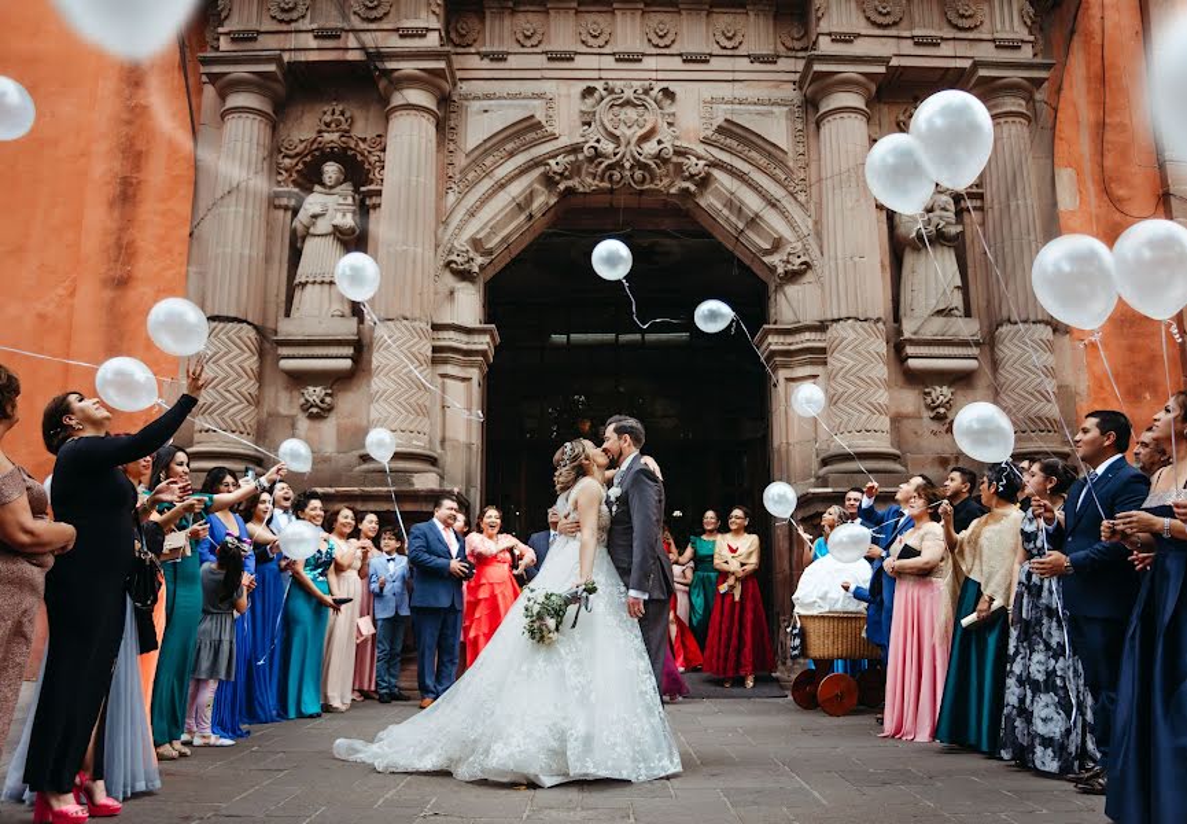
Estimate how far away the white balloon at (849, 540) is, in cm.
680.5
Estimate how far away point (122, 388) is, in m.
5.039
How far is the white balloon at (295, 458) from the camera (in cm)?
815.6
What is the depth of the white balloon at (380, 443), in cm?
918.8
